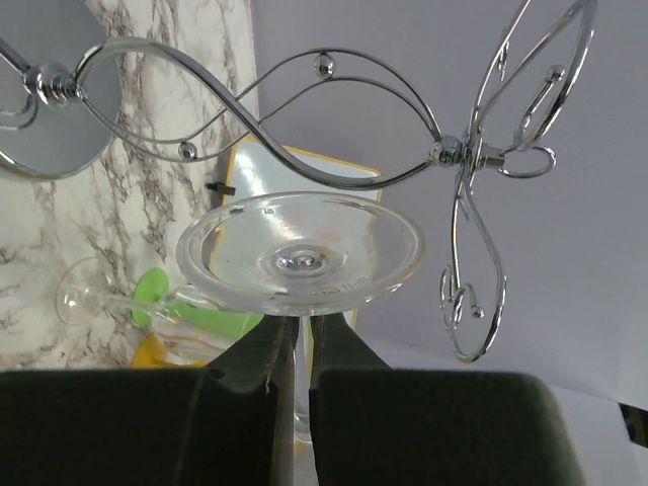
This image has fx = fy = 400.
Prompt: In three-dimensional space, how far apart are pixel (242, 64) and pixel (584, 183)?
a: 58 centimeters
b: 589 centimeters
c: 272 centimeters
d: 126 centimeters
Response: a

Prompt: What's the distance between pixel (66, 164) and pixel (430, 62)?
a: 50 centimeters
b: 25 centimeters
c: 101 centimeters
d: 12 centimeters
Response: a

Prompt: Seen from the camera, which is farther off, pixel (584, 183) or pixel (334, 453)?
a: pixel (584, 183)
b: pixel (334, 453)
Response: a

